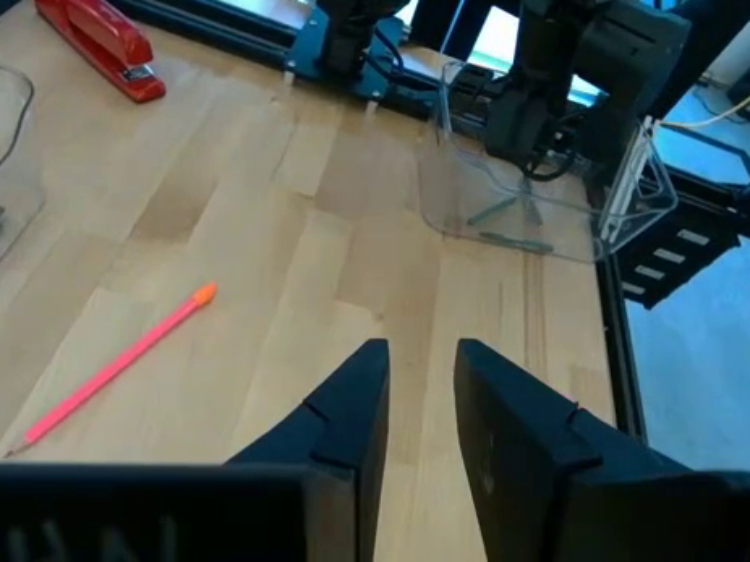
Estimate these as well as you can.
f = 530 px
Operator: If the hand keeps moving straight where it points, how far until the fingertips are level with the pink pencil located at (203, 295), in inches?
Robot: Approximately 12 in.
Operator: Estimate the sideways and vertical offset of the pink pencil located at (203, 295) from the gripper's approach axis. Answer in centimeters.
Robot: Move 16 cm left and 11 cm down.
